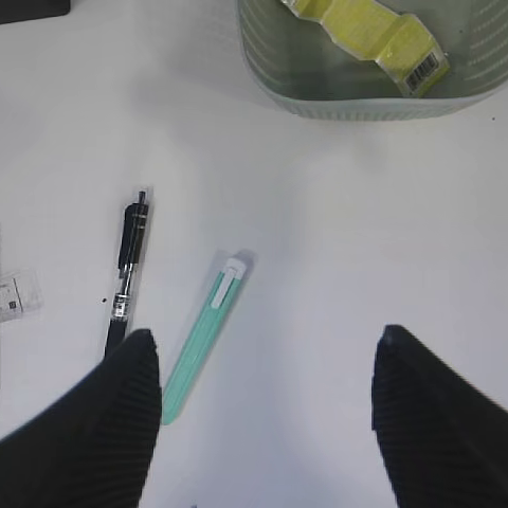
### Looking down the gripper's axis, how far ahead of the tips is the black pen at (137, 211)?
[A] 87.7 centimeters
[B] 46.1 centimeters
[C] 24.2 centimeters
C

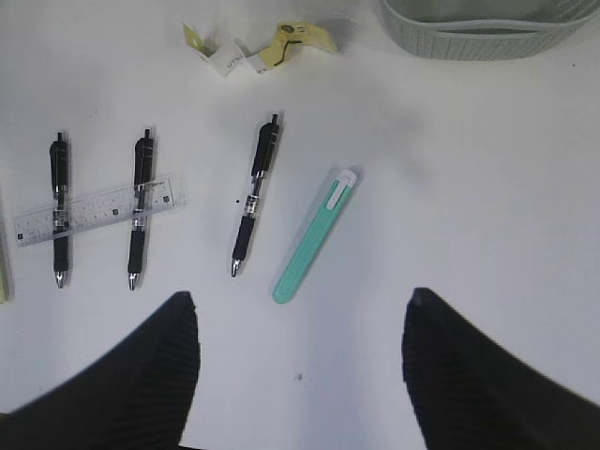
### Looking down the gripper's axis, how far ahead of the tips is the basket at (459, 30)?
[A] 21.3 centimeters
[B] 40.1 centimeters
A

